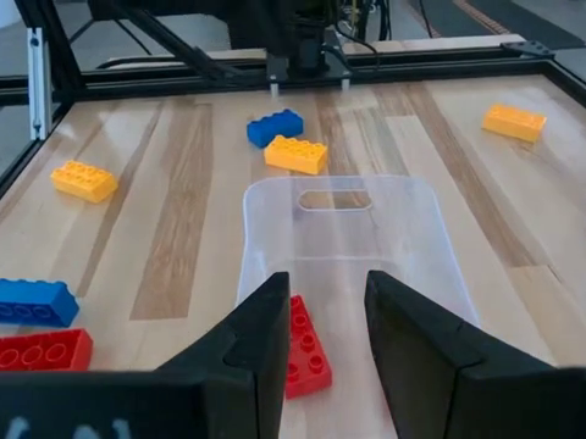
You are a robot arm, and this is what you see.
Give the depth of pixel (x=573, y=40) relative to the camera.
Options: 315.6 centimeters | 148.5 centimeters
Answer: 315.6 centimeters
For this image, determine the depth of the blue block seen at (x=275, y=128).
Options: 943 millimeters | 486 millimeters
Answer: 486 millimeters
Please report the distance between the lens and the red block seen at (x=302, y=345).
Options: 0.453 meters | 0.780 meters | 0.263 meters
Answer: 0.263 meters
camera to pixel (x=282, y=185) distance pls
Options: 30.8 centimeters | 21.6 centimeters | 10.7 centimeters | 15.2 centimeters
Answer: 30.8 centimeters
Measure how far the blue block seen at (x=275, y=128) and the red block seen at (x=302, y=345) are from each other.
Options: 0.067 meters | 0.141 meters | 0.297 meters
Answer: 0.297 meters
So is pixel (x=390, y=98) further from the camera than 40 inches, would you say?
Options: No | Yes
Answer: No
